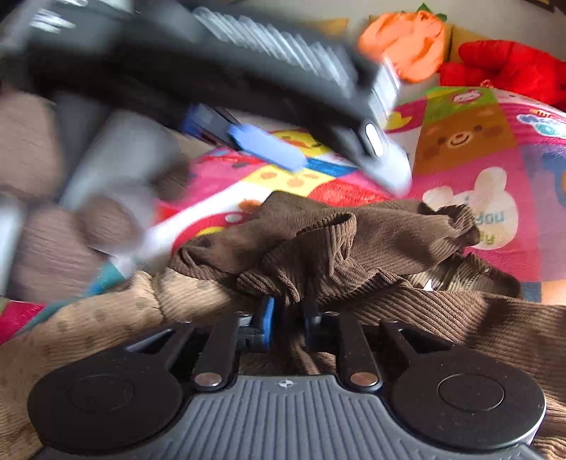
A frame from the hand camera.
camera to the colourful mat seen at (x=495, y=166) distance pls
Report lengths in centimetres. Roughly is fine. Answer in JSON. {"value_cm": 26}
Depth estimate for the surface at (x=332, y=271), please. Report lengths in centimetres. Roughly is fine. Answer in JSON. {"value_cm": 13}
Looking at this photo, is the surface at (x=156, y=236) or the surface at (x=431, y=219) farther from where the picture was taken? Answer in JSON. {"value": "surface at (x=156, y=236)"}
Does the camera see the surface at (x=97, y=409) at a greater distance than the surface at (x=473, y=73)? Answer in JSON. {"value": false}
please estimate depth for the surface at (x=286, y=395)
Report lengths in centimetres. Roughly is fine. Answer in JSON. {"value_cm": 5}
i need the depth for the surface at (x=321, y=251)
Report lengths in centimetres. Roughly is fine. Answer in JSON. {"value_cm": 13}
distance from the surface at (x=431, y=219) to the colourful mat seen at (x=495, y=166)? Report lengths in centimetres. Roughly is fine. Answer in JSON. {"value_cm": 20}
